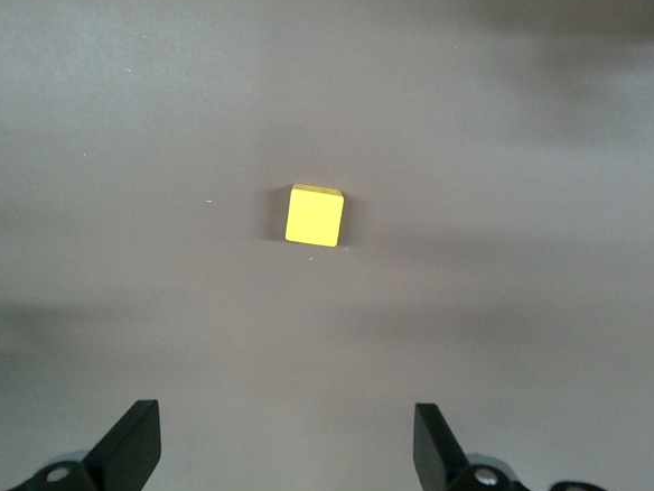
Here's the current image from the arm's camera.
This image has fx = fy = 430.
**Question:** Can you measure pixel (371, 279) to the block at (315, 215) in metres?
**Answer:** 0.110 m.

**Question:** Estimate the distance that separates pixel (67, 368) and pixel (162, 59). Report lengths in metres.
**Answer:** 0.357 m.

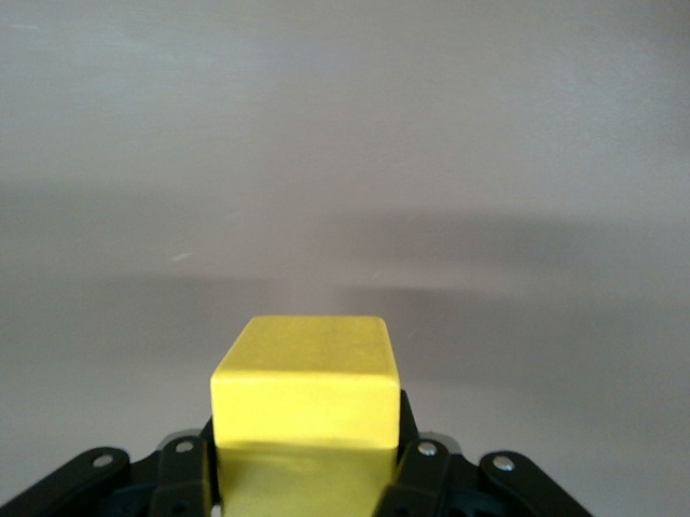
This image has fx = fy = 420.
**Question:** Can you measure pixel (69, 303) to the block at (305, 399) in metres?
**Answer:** 0.221 m.

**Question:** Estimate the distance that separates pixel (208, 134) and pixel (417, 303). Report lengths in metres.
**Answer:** 0.157 m.

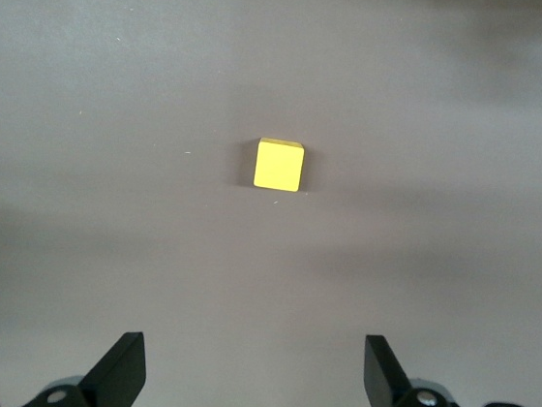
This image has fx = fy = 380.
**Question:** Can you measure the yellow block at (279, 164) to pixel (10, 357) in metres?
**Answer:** 0.475 m.

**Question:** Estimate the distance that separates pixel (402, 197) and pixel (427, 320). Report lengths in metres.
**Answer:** 0.184 m.

